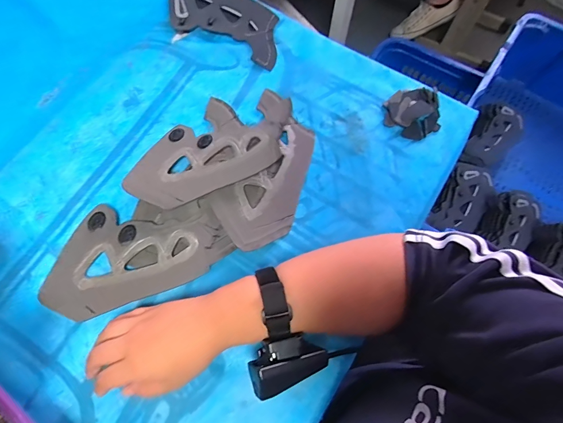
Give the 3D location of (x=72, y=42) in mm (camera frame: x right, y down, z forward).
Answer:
(-316, -255, 511)

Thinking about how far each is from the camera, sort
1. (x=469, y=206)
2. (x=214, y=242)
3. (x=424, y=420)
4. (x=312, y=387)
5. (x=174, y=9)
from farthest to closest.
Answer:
(x=469, y=206) > (x=174, y=9) > (x=214, y=242) > (x=312, y=387) > (x=424, y=420)

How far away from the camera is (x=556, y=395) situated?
205mm

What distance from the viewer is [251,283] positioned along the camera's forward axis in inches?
12.79

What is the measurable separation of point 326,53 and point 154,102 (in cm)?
25.4

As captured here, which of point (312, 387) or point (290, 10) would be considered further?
point (290, 10)

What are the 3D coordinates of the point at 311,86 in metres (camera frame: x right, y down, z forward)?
(0.042, -0.177, 0.479)

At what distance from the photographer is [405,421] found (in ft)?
0.932

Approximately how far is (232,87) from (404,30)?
1426 millimetres

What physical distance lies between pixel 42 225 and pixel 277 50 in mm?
391

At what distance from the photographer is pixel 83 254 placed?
0.385m

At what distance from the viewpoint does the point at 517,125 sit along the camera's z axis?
2.897ft

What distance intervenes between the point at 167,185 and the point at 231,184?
0.241ft

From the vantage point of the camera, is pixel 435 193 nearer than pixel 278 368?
No

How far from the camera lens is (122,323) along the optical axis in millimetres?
334

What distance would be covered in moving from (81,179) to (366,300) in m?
0.368

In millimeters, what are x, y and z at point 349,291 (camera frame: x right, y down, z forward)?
(63, 74, 312)

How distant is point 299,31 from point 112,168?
340 millimetres

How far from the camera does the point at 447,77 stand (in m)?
1.062

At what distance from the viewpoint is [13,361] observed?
1.141 feet

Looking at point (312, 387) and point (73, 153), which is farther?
point (73, 153)

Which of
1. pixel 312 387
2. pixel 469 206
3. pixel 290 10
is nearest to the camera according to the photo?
pixel 312 387

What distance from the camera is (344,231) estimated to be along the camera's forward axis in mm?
401
